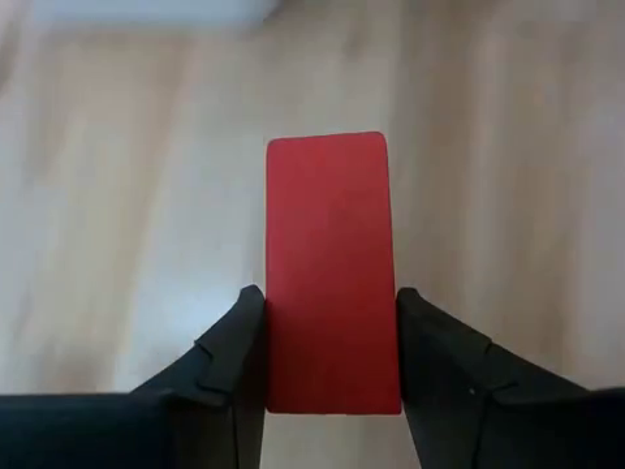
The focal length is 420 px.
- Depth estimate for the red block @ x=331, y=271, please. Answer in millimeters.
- The red block @ x=331, y=271 sits about 96 mm away.
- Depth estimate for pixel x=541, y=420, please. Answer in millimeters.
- Pixel x=541, y=420 sits about 51 mm away.
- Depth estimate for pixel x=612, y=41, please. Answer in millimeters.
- Pixel x=612, y=41 sits about 197 mm away.
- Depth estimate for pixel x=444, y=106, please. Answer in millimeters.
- Pixel x=444, y=106 sits about 183 mm away.
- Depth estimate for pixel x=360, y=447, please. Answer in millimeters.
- Pixel x=360, y=447 sits about 151 mm away.
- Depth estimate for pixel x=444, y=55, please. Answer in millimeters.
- Pixel x=444, y=55 sits about 189 mm away.
